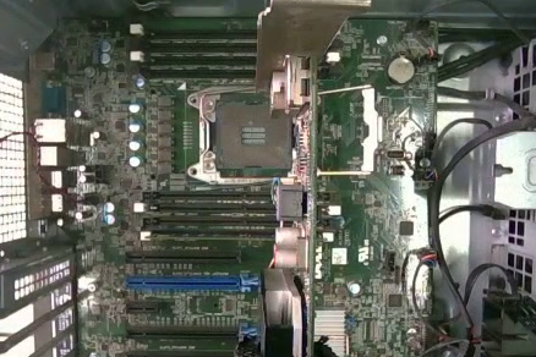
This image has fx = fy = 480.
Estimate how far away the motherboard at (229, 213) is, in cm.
37.7
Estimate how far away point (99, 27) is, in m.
0.37
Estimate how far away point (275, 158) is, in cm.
37.6
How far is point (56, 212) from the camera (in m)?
0.37
